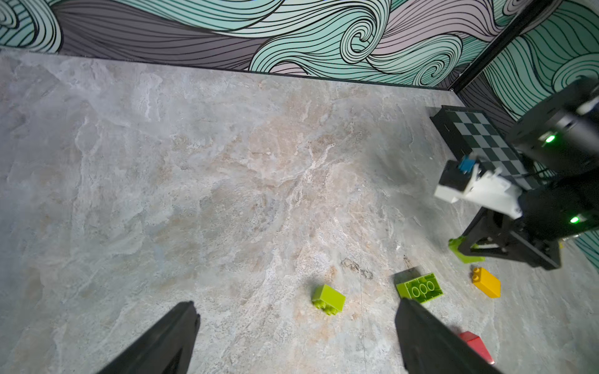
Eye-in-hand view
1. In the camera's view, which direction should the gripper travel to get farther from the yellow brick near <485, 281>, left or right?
Left.
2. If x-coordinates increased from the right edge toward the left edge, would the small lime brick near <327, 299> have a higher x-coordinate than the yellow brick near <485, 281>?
Yes.
